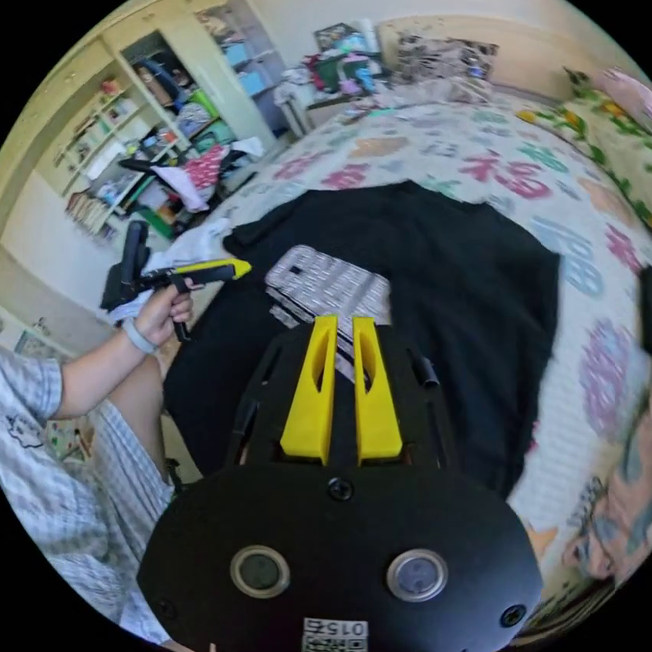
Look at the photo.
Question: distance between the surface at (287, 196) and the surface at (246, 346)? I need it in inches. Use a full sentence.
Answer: Between the surface at (287, 196) and the surface at (246, 346), the distance is 15.6 in.

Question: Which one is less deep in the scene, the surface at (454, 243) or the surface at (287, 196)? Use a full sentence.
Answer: Of the surface at (454, 243) and the surface at (287, 196), the one in front from the camera's view is the surface at (454, 243).

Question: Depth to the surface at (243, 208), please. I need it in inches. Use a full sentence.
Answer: The z-distance from the camera to the surface at (243, 208) is 22.7 in.

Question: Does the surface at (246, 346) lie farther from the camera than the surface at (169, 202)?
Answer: No

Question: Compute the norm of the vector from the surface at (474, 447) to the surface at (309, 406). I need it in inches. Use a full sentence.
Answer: The vector from the surface at (474, 447) to the surface at (309, 406) has a length of 7.5 in.

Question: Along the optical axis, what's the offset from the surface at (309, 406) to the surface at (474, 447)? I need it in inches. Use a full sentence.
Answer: The depth offset of the surface at (474, 447) relative to the surface at (309, 406) is 3.3 in.

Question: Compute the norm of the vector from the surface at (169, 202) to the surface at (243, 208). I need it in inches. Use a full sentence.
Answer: The surface at (169, 202) and the surface at (243, 208) are 83.3 in apart.

